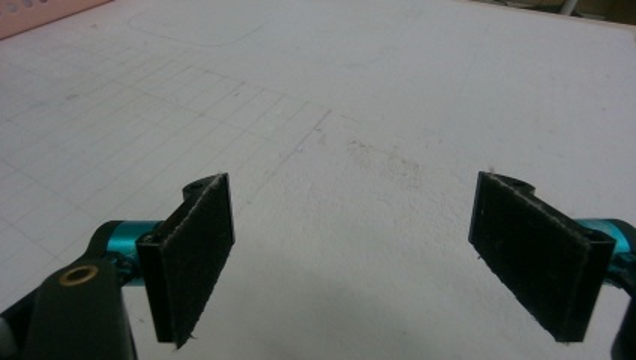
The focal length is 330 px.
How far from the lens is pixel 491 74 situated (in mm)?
264

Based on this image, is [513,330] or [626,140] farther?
[626,140]

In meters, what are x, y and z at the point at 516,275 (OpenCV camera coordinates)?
(0.049, 0.024, 0.080)

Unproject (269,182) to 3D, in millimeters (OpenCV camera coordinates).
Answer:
(-27, 2, 185)

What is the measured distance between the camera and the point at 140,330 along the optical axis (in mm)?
129

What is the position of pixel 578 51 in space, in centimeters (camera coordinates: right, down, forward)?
(23.4, -11.5, 29.0)

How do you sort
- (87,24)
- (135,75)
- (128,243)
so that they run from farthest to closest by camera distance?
(87,24)
(135,75)
(128,243)

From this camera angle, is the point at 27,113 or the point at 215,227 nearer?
the point at 215,227

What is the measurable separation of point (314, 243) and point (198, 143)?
0.345 feet

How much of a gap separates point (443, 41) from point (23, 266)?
1.127 feet

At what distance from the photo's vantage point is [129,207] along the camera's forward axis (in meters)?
0.173

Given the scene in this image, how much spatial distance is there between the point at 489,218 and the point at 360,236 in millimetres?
77

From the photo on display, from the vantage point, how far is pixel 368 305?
13.6 cm

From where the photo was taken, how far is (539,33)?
12.44 inches

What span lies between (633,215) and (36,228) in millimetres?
306

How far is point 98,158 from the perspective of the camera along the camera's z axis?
0.200m

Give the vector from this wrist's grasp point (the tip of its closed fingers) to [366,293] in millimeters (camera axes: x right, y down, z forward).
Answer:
(12, 42, 28)

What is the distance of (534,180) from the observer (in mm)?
184

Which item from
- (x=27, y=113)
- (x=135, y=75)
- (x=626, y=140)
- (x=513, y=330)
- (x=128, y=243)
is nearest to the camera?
(x=128, y=243)

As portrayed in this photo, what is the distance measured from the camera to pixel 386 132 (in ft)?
0.702

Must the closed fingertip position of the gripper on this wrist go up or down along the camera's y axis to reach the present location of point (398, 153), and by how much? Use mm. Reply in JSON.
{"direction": "up", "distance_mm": 22}

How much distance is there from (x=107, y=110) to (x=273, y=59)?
0.446 ft

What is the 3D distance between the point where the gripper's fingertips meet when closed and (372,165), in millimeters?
85

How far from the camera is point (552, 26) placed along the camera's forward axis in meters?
0.328

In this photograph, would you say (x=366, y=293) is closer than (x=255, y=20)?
Yes

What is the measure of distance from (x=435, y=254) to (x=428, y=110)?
0.117 meters

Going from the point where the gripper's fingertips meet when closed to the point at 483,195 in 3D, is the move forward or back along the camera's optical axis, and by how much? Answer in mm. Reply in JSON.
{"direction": "back", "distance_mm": 21}
